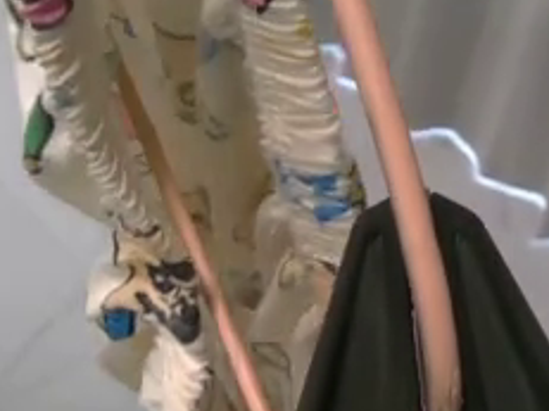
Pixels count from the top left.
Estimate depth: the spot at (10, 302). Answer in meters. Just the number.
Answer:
1.31
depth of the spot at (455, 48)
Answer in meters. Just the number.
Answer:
1.54
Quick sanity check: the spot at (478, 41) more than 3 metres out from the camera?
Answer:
No.
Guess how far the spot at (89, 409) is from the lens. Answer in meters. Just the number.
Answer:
1.18
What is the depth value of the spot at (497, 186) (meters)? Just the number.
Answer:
1.58
